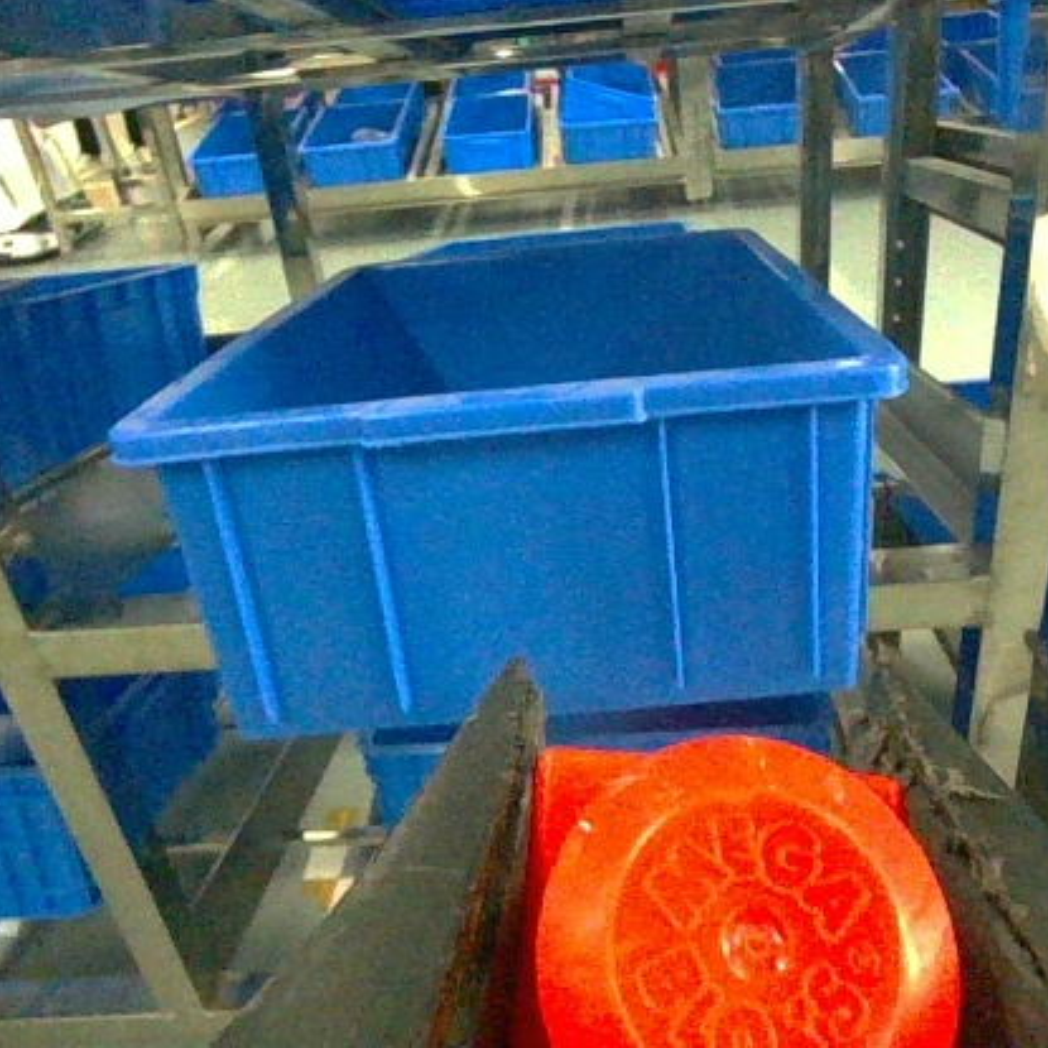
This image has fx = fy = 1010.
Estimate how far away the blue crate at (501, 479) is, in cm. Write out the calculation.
True size ≈ 31.9 cm
Opposite edges: (173, 506), (872, 449)
Size in pixels = √((872 - 173)² + (506 - 449)²) = 701 px
Depth = focal length × true size / size in pixels = 1010 × 31.9 / 701 = 46.0 cm
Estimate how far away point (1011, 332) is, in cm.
57.2
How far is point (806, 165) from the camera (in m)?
1.210
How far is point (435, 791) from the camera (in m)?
0.074
